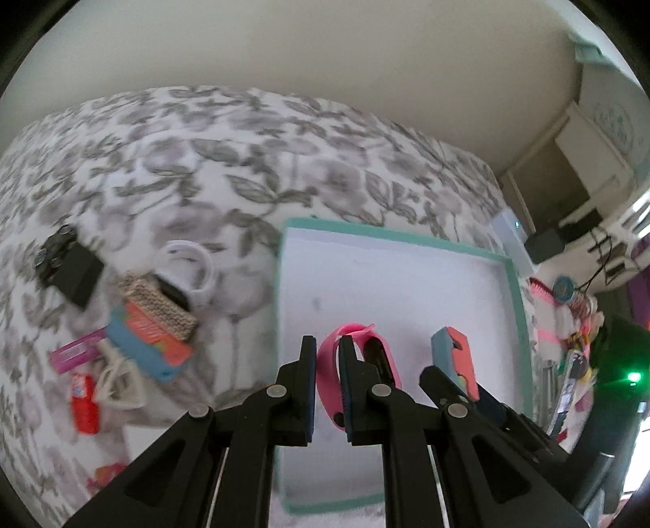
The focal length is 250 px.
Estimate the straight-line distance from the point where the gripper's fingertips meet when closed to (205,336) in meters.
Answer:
0.10

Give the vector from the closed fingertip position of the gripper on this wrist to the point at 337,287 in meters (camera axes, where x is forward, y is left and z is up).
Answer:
(0.084, -0.012, 0.027)

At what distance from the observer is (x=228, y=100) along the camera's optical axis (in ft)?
0.94

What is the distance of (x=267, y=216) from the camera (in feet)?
0.74

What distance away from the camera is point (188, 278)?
0.617 feet

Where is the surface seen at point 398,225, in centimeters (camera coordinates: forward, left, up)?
(26.7, -8.3, 6.0)

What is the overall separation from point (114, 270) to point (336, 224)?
211mm

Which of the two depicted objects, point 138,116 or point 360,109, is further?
point 360,109

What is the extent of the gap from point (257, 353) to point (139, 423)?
0.12 metres

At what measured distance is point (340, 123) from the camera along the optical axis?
31.4 centimetres

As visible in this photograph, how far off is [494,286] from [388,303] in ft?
0.57

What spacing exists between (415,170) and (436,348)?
0.25 metres

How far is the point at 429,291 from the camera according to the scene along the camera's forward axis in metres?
0.24

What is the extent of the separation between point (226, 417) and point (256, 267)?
151 millimetres

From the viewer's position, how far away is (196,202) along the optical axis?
0.21m

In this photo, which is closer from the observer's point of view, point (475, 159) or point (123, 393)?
point (123, 393)

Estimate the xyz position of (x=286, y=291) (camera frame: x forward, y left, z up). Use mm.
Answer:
(203, 31, -10)

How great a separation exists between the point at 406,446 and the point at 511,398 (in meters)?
0.29

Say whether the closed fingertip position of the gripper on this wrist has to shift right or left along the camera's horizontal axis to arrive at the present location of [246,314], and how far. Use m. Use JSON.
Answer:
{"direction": "left", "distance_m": 0.061}

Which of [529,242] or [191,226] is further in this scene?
[529,242]

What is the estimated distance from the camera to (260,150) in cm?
24.1

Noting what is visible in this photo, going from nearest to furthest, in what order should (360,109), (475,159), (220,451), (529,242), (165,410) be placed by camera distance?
(220,451) → (165,410) → (529,242) → (360,109) → (475,159)

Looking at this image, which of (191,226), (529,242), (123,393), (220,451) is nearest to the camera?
(220,451)

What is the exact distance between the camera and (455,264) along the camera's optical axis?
0.864 ft

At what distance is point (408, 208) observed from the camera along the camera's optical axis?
0.908 ft

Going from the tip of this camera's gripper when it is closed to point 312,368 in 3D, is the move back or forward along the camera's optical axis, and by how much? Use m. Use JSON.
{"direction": "back", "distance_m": 0.040}

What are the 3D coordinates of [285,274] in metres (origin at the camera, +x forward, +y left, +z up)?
(0.207, 0.032, 0.004)
